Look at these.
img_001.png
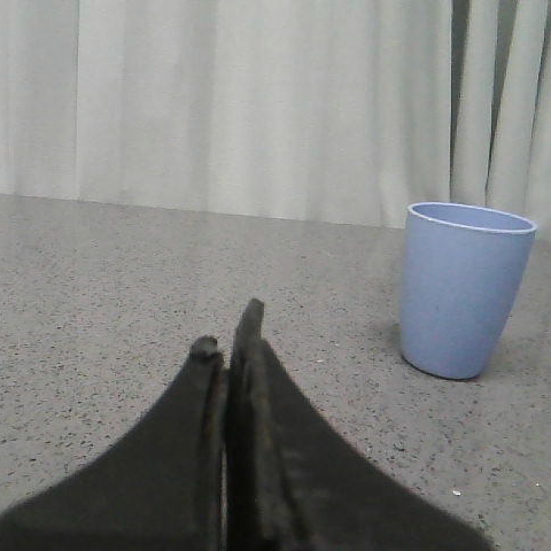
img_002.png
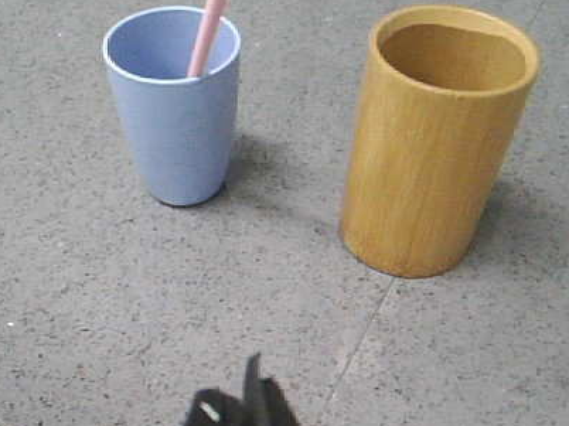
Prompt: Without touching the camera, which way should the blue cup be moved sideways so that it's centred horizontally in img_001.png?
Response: left

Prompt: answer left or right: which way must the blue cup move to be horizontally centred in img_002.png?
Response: right

